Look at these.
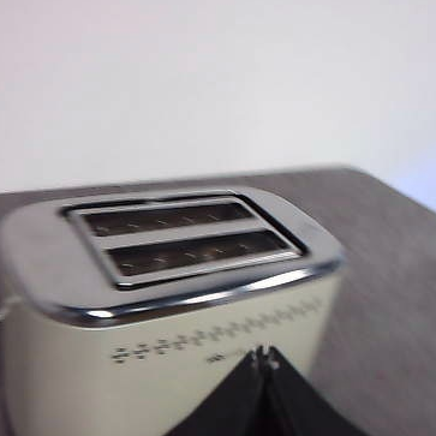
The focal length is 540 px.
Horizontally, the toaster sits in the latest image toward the left.
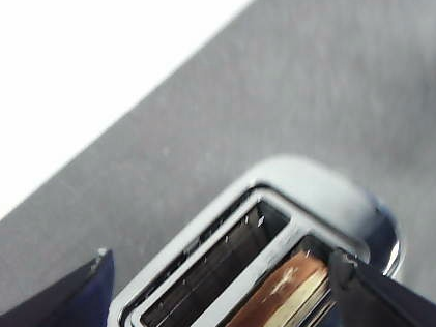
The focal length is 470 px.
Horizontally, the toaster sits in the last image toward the right.
